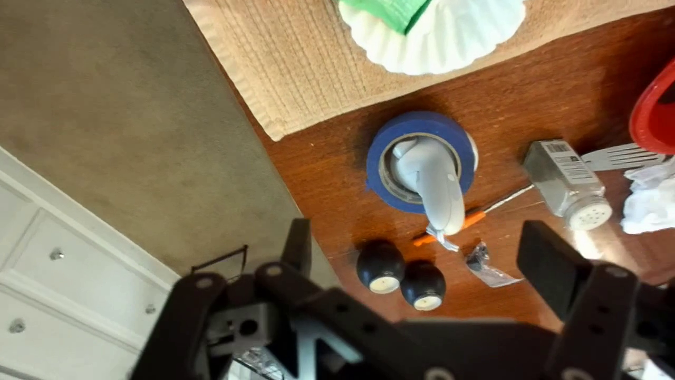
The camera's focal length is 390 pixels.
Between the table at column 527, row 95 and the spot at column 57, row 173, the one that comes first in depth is the table at column 527, row 95.
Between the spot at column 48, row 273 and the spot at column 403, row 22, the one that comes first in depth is the spot at column 403, row 22.
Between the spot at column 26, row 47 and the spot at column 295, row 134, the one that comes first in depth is the spot at column 295, row 134.
